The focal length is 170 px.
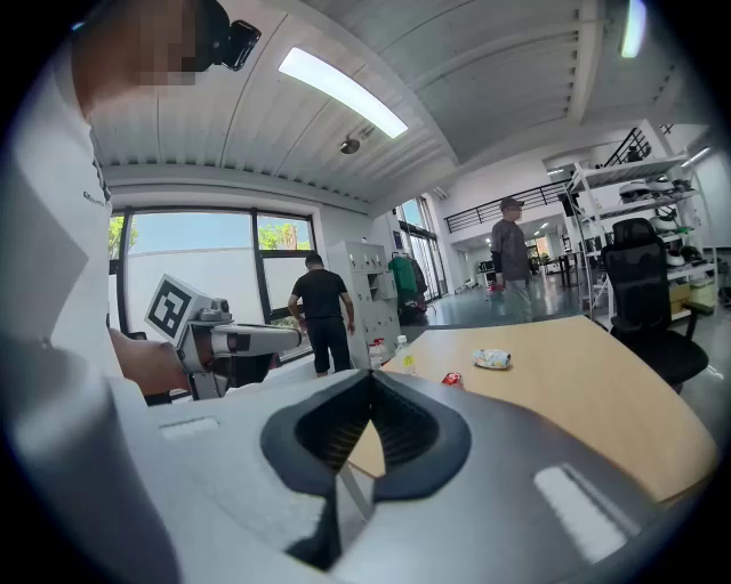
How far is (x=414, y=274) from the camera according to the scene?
3.311 meters

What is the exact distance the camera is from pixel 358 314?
2123mm

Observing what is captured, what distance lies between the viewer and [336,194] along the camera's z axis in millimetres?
2582

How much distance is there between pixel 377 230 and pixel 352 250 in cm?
138.1

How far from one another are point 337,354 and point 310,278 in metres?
0.817

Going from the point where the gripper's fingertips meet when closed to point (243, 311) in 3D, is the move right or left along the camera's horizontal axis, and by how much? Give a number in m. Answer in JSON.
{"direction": "left", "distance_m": 1.529}

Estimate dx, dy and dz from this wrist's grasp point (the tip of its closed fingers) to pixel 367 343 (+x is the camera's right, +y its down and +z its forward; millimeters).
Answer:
(-42, 614, 2011)

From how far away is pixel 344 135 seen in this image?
146.2 cm

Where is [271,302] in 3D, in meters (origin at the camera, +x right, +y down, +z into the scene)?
(-1.284, 0.152, 2.038)

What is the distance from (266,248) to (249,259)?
0.916 feet

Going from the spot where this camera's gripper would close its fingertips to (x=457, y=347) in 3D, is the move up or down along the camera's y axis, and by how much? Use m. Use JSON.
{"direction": "down", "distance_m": 0.225}

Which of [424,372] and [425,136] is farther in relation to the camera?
[425,136]

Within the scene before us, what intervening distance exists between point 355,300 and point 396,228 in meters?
2.496

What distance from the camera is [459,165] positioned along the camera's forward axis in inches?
77.71

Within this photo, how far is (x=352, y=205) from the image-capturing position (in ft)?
9.274

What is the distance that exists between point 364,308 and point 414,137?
2213 mm

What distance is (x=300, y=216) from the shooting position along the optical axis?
8.113ft

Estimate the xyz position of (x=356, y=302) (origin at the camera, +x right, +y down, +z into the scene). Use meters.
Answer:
(-0.176, 0.147, 2.126)

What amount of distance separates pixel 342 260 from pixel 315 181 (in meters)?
1.252

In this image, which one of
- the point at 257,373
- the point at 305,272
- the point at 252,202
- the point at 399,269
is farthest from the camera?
the point at 399,269

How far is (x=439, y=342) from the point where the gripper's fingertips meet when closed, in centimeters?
91.2

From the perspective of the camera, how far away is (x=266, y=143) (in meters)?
1.295

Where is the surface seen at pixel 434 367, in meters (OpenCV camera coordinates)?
(0.259, 0.314, 0.648)

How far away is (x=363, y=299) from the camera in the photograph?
2.205 m

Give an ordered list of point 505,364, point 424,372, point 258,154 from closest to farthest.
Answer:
point 505,364 → point 424,372 → point 258,154

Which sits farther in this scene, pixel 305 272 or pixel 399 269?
pixel 399 269

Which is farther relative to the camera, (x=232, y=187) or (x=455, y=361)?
(x=232, y=187)
